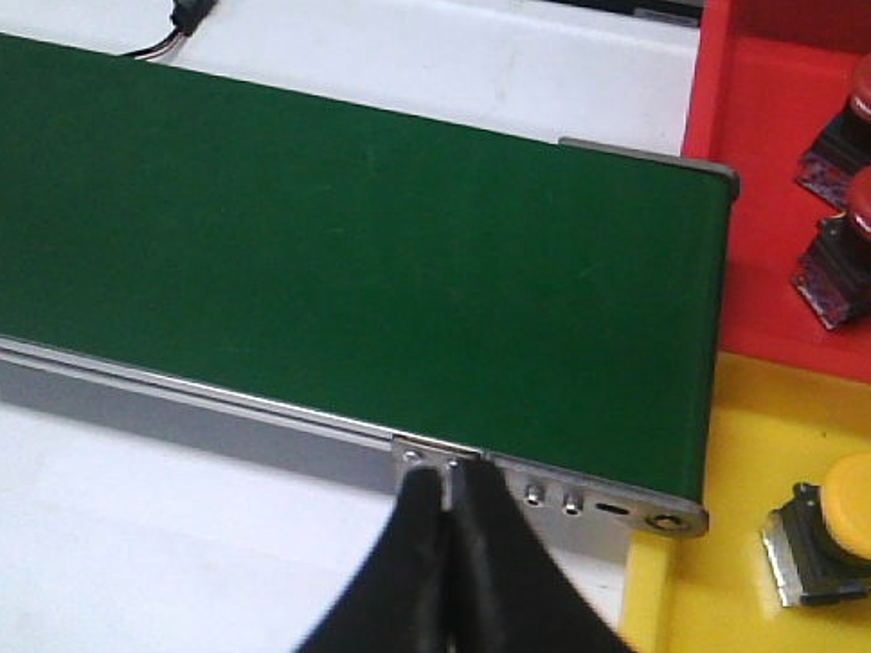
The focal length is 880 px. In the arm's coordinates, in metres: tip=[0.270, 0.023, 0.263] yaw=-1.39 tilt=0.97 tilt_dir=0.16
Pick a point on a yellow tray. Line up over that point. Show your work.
Yellow tray: pixel (695, 621)
Going straight down, the gripper lands: below the image
Offset right in the image ≈ 0.094 m
Offset up in the image ≈ 0.054 m
Image right, in the arm's axes = (cos(yaw), sin(yaw)) = (cos(-1.39), sin(-1.39)) = (0.180, -0.984)
Image up, in the arm's axes = (-sin(yaw), cos(yaw)) = (0.984, 0.180)
Move = offset right × image right + offset up × image up = 0.094 × (0.180, -0.984) + 0.054 × (0.984, 0.180) = (0.070, -0.083) m
Target = tip + move = (0.270, 0.023) + (0.070, -0.083) = (0.340, -0.060) m
Distance to move = √(0.070² + (-0.083)²) = 0.109 m
Already lined up (within 0.02 m)? 0.109 ≥ 0.02, so no
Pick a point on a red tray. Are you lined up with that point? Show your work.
Red tray: pixel (756, 152)
Going straight down, the gripper lands: below the image
Offset right in the image ≈ 0.166 m
Offset up in the image ≈ 0.292 m
Image right, in the arm's axes = (cos(yaw), sin(yaw)) = (cos(-1.39), sin(-1.39)) = (0.180, -0.984)
Image up, in the arm's axes = (-sin(yaw), cos(yaw)) = (0.984, 0.180)
Move = offset right × image right + offset up × image up = 0.166 × (0.180, -0.984) + 0.292 × (0.984, 0.180) = (0.317, -0.111) m
Target = tip + move = (0.270, 0.023) + (0.317, -0.111) = (0.587, -0.088) m
Distance to move = √(0.317² + (-0.111)²) = 0.336 m
Lined up (within 0.02 m)? 0.336 ≥ 0.02, so no
